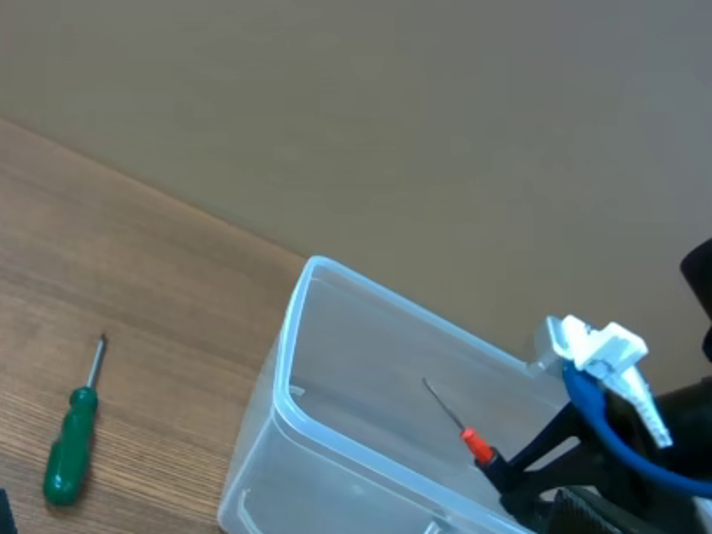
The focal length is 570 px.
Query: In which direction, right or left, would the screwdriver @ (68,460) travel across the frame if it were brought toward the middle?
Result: Right.
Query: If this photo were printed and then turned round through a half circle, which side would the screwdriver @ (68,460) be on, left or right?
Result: Right.
